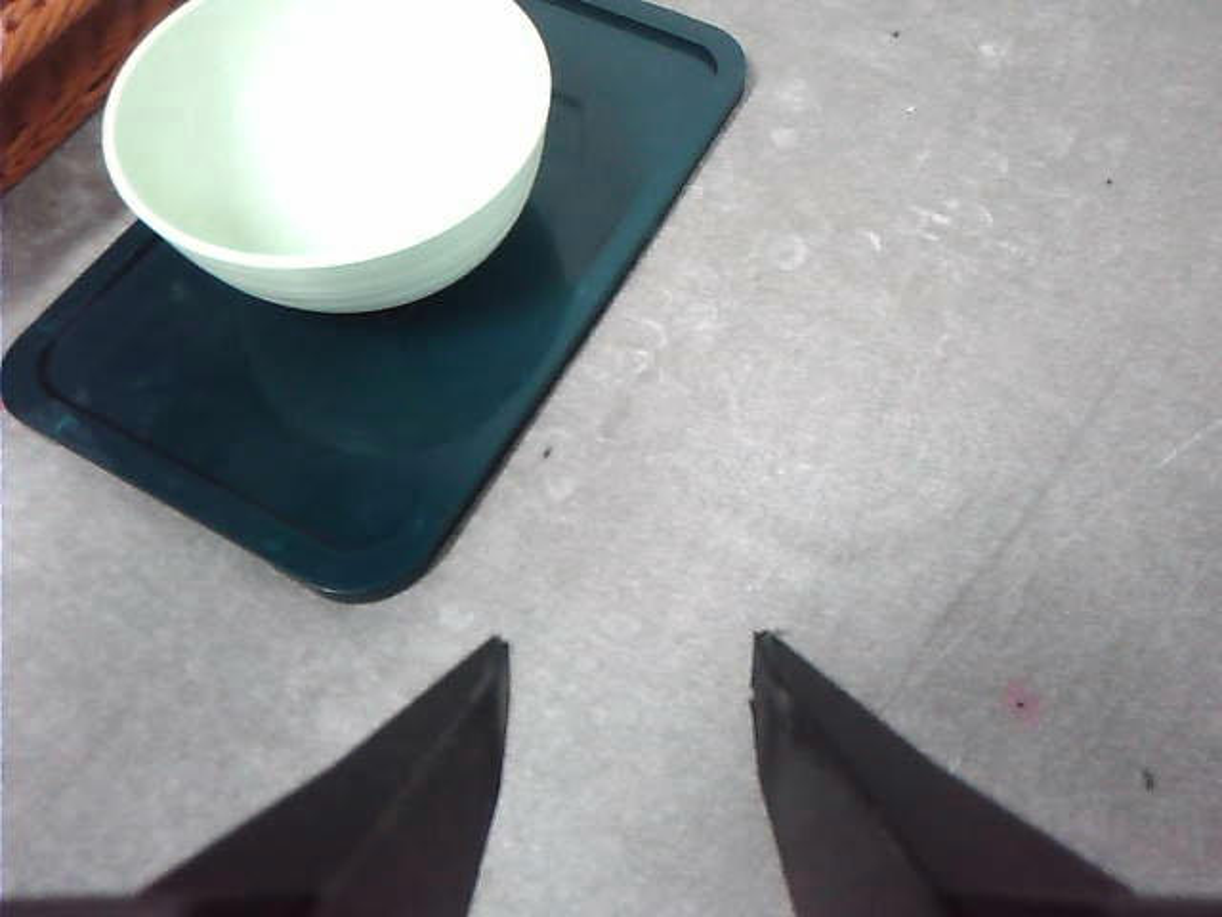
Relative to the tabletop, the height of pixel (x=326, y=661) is zero centimetres.
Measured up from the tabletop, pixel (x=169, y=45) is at six centimetres.
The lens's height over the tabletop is twenty-five centimetres.
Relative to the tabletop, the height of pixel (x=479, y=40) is five centimetres.
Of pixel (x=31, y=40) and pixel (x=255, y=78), pixel (x=255, y=78) is lower.
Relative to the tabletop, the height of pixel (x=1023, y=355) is zero centimetres.
